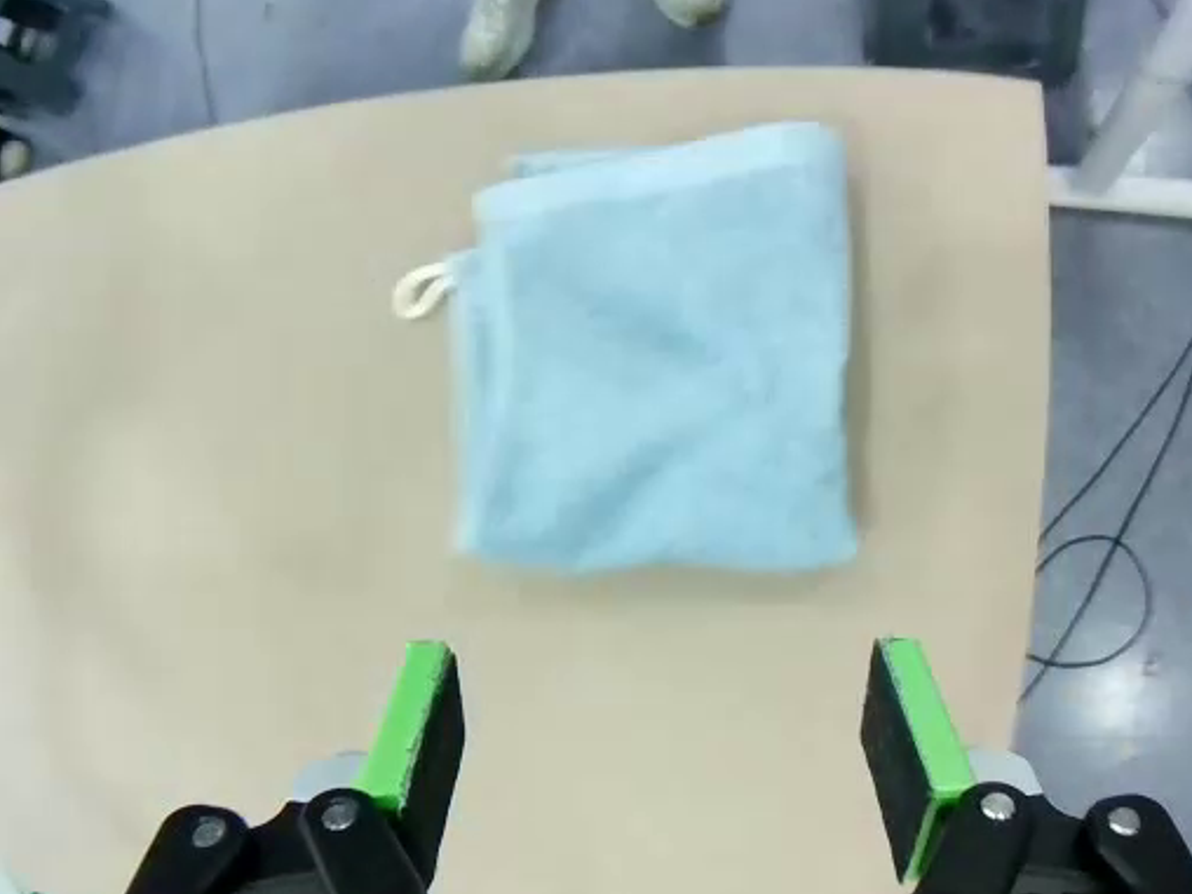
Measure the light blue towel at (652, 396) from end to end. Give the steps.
Real size ≈ 17.5 cm
Edges: (647, 151), (657, 562)
Size in pixels = √((657 − 647)² + (562 − 151)²) = 411 px
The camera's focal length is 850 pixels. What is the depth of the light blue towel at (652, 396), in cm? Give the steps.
Depth = focal length × real size / size in pixels = 850 × 17.5 / 411 = 36.2 cm
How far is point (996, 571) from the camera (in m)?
0.338
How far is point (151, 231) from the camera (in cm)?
47.5
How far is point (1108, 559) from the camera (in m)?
1.097
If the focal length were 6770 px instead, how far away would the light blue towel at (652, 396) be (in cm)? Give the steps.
Depth = focal length × real size / size in pixels = 6770 × 17.5 / 411 = 288.3 cm
